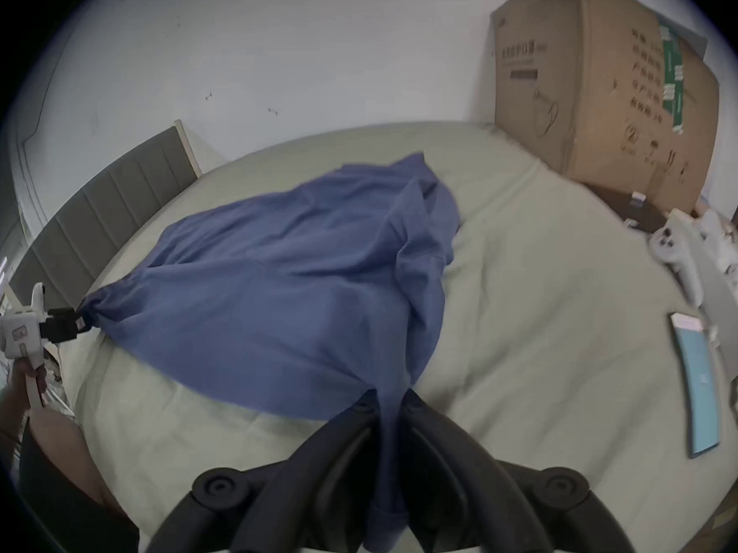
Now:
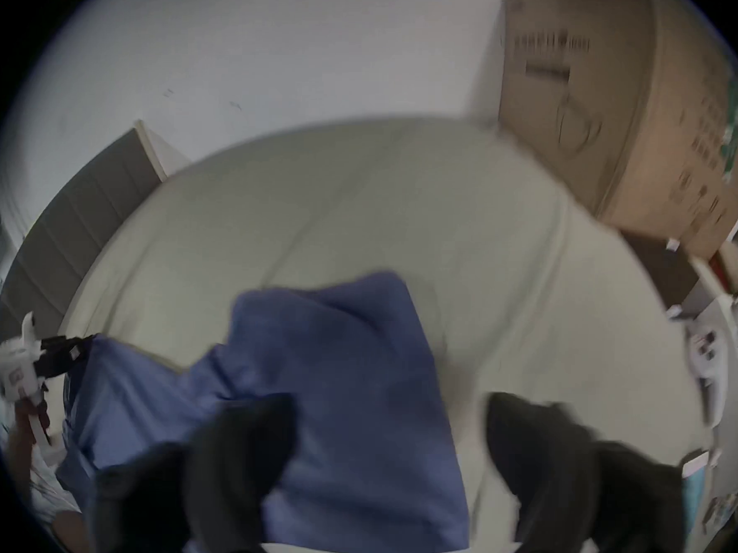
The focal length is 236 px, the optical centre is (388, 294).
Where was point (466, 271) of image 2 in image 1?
[458, 182]
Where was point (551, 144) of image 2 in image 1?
[530, 132]
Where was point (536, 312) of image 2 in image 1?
[505, 197]
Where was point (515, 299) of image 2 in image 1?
[490, 192]
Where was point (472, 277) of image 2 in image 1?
[462, 183]
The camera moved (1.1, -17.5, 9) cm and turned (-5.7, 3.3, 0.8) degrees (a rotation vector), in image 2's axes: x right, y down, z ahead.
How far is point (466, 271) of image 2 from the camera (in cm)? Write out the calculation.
Match in image 1: (458, 182)
Lens distortion: too large to triangulate
Depth by eye ~ 20.8 cm
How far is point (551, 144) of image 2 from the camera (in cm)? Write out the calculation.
Match in image 1: (530, 132)
Lens distortion: too large to triangulate
Depth by eye ~ 35.6 cm
